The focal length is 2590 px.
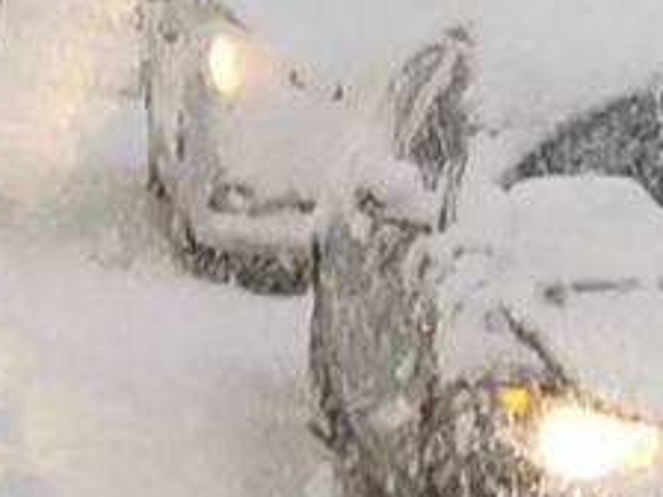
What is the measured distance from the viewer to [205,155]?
36.1ft

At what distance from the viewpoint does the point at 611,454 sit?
5.67 meters

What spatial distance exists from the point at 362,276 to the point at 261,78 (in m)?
3.30

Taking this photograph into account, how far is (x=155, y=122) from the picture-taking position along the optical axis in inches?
511

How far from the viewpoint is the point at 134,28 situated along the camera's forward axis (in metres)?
23.7

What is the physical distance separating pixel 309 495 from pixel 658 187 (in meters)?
1.50

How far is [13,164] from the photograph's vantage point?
14.6m

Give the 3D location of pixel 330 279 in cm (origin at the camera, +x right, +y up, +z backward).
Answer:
(0, -10, -820)

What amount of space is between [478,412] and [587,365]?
0.91ft

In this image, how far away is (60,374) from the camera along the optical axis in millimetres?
9104

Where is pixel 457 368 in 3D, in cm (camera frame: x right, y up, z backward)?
(30, -28, -614)

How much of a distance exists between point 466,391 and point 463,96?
5.29 feet

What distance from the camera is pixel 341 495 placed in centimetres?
764

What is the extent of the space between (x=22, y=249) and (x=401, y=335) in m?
5.12

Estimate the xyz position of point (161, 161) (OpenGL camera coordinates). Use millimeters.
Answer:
(-829, 425, -12637)

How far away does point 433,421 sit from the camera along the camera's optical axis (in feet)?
20.5

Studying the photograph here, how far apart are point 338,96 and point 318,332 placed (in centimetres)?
255

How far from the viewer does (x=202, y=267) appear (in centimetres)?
1143
